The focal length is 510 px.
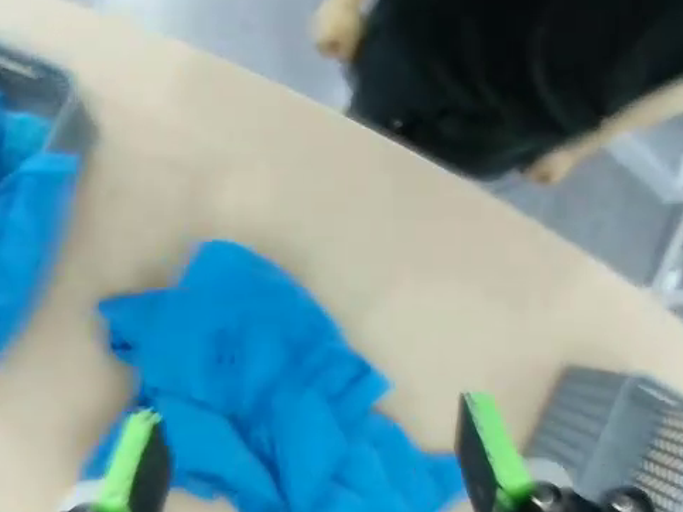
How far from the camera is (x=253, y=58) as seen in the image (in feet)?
4.528

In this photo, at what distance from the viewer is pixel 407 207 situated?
1.789 feet

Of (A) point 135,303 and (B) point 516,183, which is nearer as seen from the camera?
(A) point 135,303

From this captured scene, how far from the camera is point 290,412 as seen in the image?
422 millimetres

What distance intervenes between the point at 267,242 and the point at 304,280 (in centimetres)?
5.4

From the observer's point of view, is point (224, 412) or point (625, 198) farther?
point (625, 198)

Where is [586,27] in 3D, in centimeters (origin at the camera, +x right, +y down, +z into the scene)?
(23.2, -22.1, 41.8)

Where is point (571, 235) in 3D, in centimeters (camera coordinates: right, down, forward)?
(76.1, -7.9, 158.4)

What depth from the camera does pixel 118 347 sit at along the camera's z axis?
46.8 centimetres

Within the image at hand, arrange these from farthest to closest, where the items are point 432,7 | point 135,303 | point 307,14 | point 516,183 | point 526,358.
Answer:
point 516,183
point 307,14
point 526,358
point 432,7
point 135,303

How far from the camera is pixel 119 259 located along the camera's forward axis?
0.487 m

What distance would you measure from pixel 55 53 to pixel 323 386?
0.458 m

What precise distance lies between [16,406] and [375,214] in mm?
442

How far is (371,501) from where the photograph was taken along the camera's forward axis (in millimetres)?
456

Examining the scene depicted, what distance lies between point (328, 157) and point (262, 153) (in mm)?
69

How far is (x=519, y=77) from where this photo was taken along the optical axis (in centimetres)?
51.4

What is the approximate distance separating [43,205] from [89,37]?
23.5 centimetres

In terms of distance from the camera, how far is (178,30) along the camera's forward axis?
1344 mm

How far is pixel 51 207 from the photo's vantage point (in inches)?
14.80

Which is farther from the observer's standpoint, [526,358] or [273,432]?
[526,358]

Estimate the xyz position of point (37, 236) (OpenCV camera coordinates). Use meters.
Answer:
(-0.248, -0.020, 0.370)

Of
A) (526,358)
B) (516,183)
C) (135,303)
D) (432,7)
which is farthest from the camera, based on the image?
(516,183)

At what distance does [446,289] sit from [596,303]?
211 millimetres
